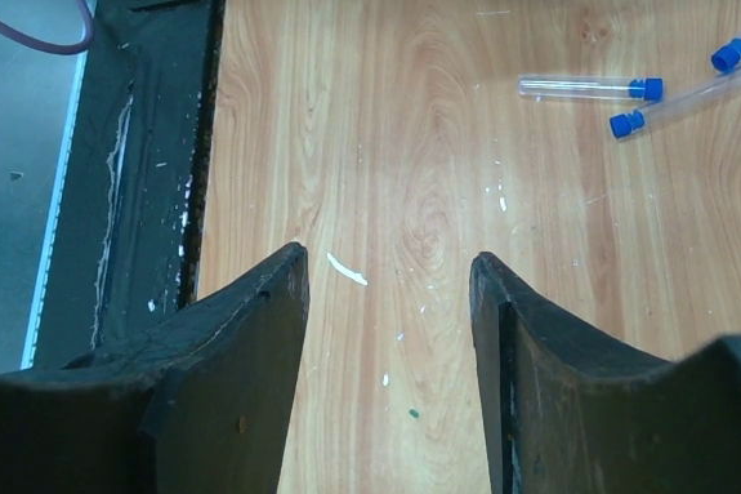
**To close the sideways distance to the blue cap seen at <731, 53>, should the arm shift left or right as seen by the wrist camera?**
Right

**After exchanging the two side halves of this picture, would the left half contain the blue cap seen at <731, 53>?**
Yes

